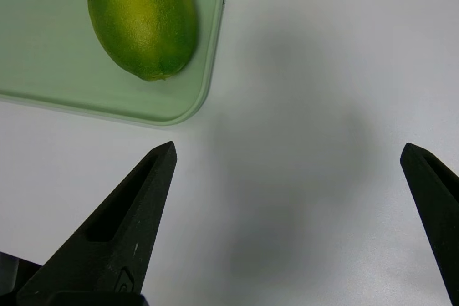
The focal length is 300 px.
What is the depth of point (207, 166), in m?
0.227
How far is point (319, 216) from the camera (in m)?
0.208
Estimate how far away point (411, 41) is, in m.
0.193
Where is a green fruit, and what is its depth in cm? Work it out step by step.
Position in the image: (145, 28)
Opposite edges: (99, 40), (196, 40)
Span in the image = 196 - 99 = 97 px
Physical span: about 6.1 cm
Depth = focal length * physical span / span in the image = 300 * 6.1 / 97 = 18.9 cm
